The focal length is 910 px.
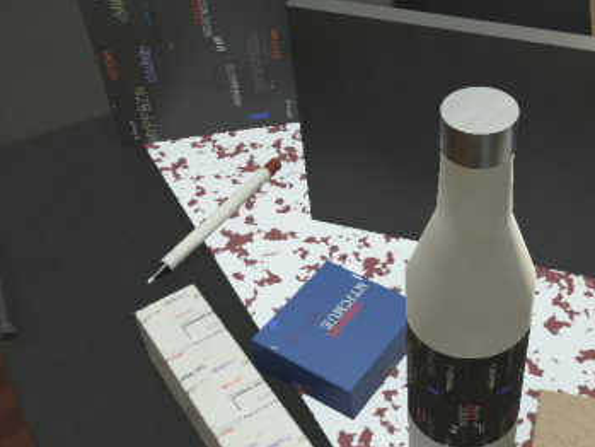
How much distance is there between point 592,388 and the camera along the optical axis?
1.707 ft

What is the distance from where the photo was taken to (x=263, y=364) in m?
0.548

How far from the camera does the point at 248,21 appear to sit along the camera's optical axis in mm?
666

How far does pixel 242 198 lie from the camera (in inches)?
26.02

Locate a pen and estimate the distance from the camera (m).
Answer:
[215, 219], 0.645 m

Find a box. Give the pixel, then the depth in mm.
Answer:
(335, 338), 531 mm

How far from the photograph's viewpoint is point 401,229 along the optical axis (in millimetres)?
620

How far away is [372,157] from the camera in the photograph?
23.08 inches

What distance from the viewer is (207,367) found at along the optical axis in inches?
19.95

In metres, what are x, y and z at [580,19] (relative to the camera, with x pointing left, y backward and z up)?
(-0.231, -0.734, 0.167)

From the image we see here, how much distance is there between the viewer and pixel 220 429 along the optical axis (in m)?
0.476

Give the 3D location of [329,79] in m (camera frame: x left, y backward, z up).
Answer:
(-0.020, -0.556, 0.087)
